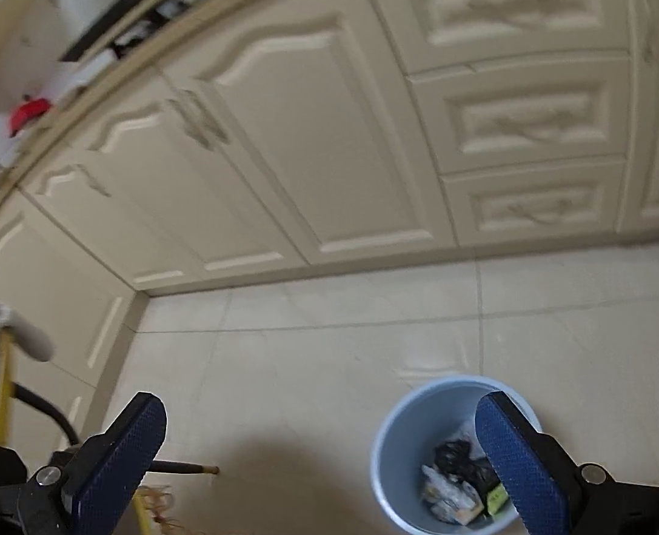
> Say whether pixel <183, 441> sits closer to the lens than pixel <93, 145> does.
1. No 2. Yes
1. No
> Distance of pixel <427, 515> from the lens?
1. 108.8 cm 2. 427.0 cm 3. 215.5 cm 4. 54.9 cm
4. 54.9 cm
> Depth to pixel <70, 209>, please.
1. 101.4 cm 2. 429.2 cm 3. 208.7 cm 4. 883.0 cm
1. 101.4 cm
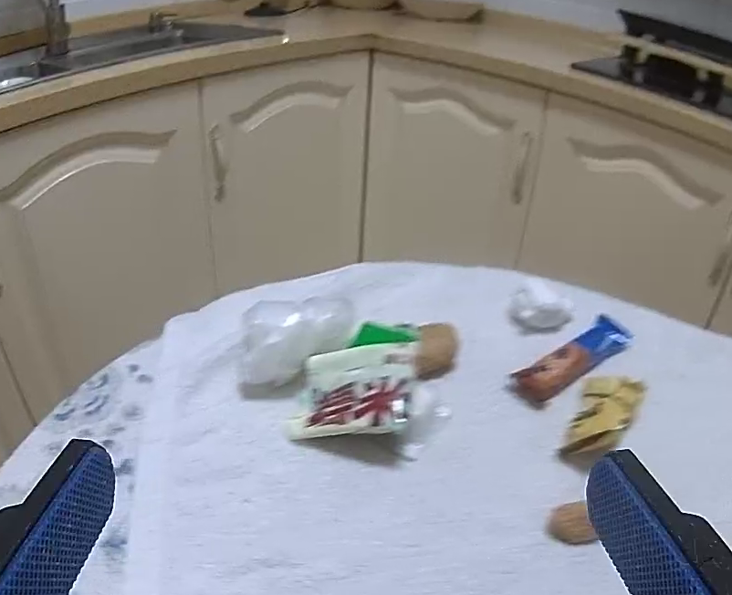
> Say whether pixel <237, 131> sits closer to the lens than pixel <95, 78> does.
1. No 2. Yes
1. No
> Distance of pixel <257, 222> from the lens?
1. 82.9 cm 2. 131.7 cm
2. 131.7 cm
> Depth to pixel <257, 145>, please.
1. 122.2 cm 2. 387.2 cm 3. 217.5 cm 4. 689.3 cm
1. 122.2 cm
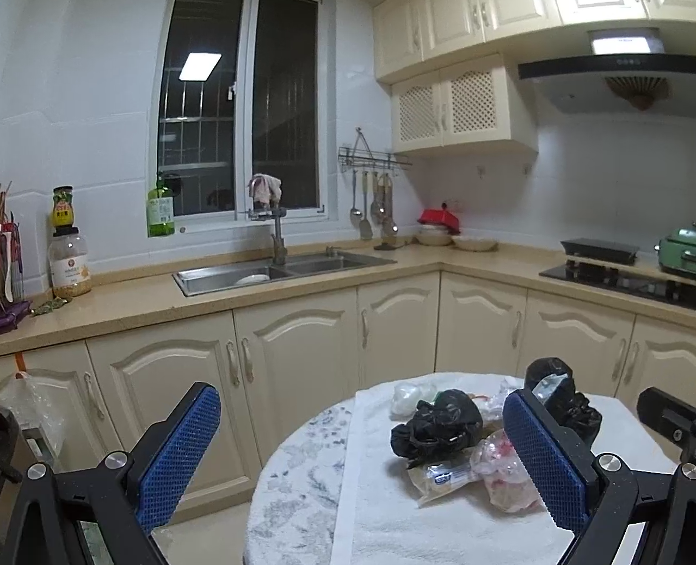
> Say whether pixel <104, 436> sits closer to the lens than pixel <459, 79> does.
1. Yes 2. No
1. Yes
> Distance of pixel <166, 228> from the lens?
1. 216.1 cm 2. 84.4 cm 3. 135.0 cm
3. 135.0 cm
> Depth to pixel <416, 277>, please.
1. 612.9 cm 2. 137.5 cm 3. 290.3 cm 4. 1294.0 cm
2. 137.5 cm
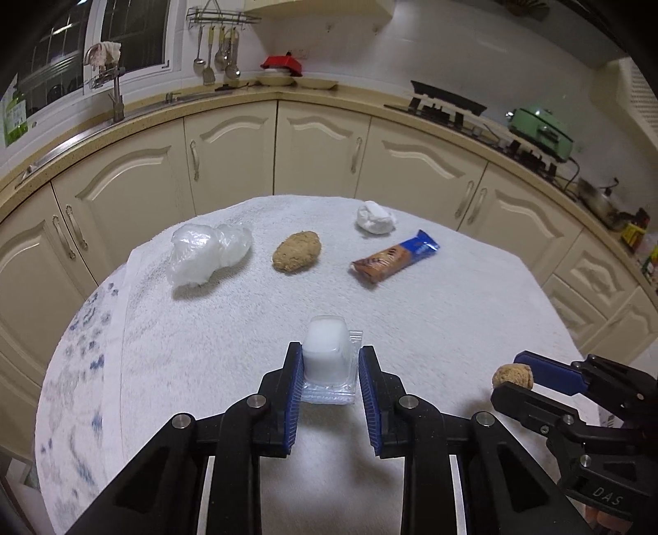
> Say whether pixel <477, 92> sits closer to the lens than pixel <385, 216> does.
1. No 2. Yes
1. No
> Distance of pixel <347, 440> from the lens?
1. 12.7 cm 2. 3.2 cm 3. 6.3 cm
1. 12.7 cm
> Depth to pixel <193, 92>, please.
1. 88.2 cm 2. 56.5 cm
1. 88.2 cm
